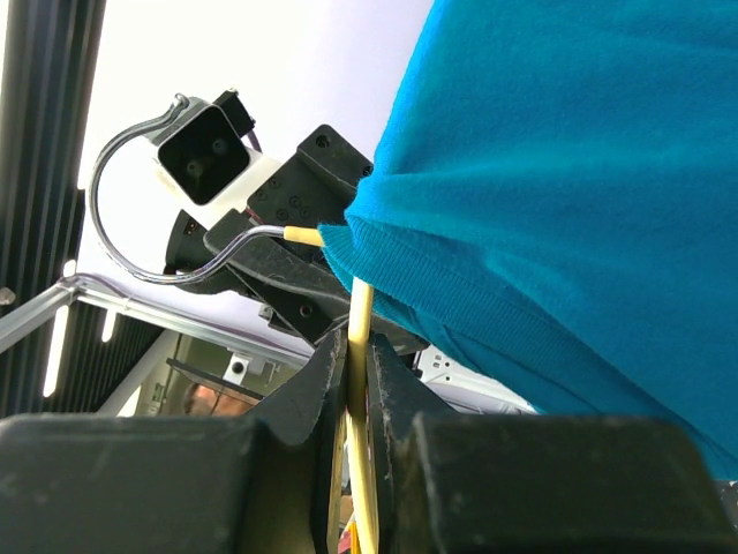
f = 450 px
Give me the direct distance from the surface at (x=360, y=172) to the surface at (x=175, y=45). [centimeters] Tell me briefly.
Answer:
Taking depth into account, the surface at (x=360, y=172) and the surface at (x=175, y=45) are 64.4 cm apart.
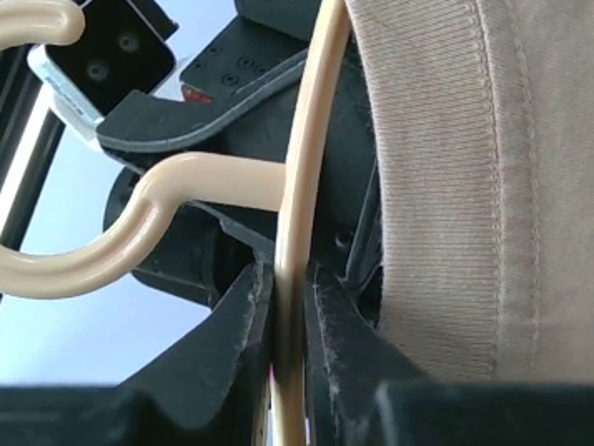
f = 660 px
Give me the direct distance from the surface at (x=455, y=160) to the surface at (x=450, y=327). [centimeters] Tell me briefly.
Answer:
Taking depth into account, the surface at (x=455, y=160) and the surface at (x=450, y=327) are 3.2 cm apart.
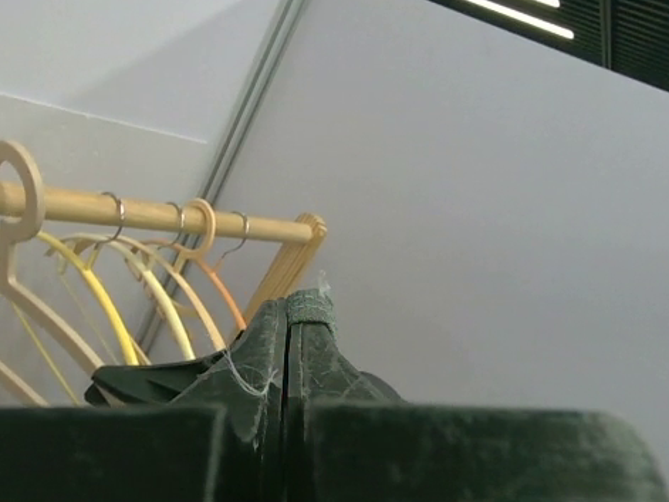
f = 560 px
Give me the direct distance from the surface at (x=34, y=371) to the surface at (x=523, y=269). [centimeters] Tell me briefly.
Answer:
Taking depth into account, the surface at (x=34, y=371) and the surface at (x=523, y=269) are 79.1 cm apart.
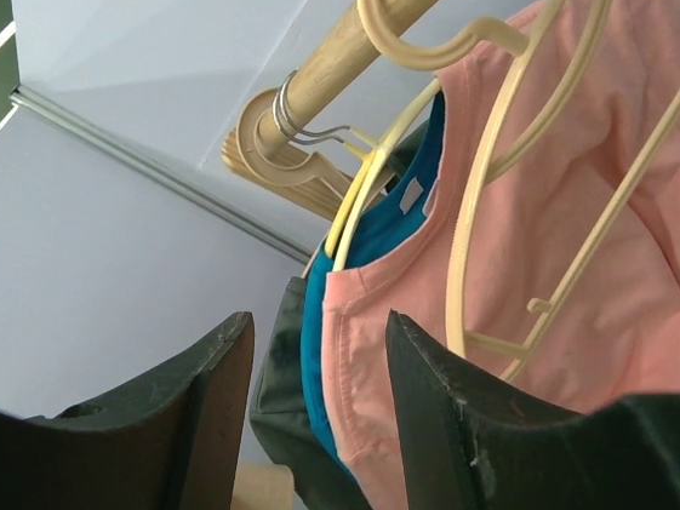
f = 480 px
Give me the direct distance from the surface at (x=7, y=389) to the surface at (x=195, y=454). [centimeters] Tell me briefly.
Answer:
Taking depth into account, the surface at (x=7, y=389) and the surface at (x=195, y=454) are 86.0 cm apart.
